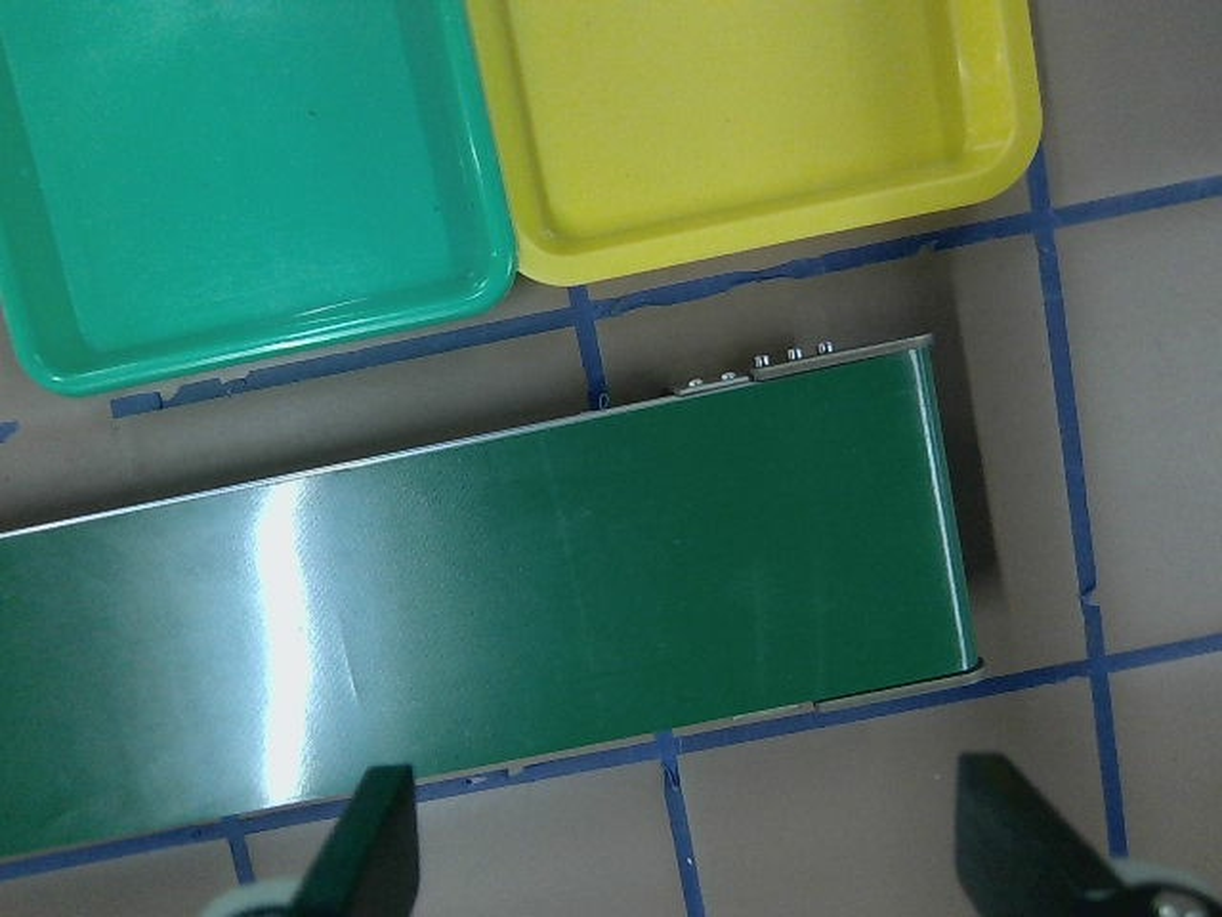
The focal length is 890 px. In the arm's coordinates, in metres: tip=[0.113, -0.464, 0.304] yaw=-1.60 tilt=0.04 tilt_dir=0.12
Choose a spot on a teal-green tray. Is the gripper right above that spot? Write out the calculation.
Teal-green tray: at (252, 180)
Spot straight below the gripper: (646, 549)
Offset right in the image ≈ -0.189 m
Offset up in the image ≈ 0.180 m
Image right, in the arm's axes = (cos(yaw), sin(yaw)) = (cos(-1.60), sin(-1.60)) = (-0.029, -1.000)
Image up, in the arm's axes = (-sin(yaw), cos(yaw)) = (1.000, -0.029)
Move = offset right × image right + offset up × image up = -0.189 × (-0.029, -1.000) + 0.180 × (1.000, -0.029) = (0.185, 0.184) m
Goal = tip + move = (0.113, -0.464) + (0.185, 0.184) = (0.298, -0.280) m
Distance to move = √(0.185² + 0.184²) = 0.261 m
Lined up (within 0.02 m)? 0.261 ≥ 0.02, so no
